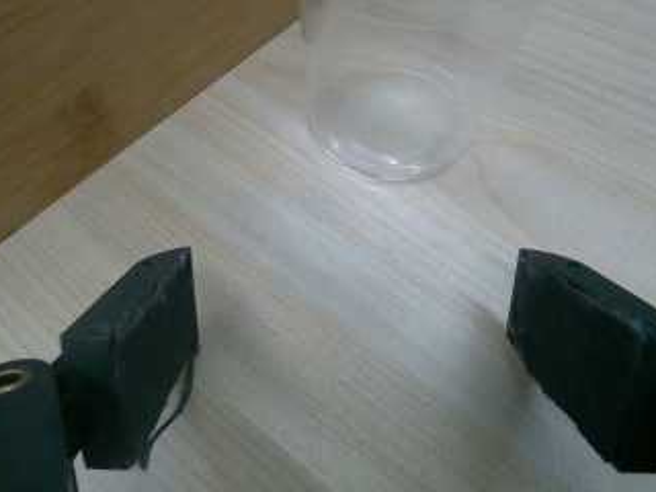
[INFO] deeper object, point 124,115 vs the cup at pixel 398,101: point 124,115
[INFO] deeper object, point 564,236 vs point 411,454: point 564,236
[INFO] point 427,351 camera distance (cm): 10.3
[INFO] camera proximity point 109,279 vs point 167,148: point 109,279
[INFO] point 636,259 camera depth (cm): 11.7
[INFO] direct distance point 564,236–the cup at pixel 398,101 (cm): 5.9
